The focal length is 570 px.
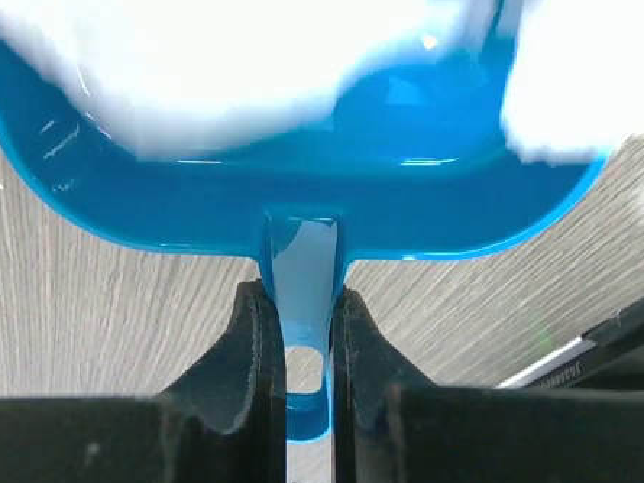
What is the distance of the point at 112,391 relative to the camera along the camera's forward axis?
0.290 m

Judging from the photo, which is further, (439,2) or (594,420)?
(439,2)

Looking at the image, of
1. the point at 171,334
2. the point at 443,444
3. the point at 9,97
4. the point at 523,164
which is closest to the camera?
the point at 443,444

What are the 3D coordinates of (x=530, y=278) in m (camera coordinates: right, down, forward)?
(0.072, 0.013, 0.196)

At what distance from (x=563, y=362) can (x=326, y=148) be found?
170 mm

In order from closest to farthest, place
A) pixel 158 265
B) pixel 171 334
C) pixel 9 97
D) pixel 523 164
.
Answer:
pixel 9 97 < pixel 523 164 < pixel 158 265 < pixel 171 334

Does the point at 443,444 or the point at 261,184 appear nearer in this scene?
the point at 443,444

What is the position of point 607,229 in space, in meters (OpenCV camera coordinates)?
(0.088, -0.004, 0.174)

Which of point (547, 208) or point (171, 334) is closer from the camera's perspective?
point (547, 208)

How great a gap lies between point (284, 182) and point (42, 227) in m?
0.093

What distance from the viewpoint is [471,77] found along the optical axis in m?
0.127

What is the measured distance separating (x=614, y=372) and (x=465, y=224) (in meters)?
0.151

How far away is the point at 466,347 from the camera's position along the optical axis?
24.0 centimetres

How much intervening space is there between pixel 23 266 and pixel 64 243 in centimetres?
2.5

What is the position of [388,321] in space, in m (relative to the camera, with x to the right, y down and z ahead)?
(0.026, 0.031, 0.223)

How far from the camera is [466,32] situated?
119 mm

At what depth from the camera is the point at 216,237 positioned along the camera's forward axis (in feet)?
0.404

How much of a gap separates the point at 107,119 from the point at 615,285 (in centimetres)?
17.3

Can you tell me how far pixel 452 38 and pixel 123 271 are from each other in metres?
0.137

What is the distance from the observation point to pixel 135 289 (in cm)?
21.0

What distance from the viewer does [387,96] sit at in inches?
5.09

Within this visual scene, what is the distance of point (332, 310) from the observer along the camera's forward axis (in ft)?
0.417

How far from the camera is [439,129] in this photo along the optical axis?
13.4 cm
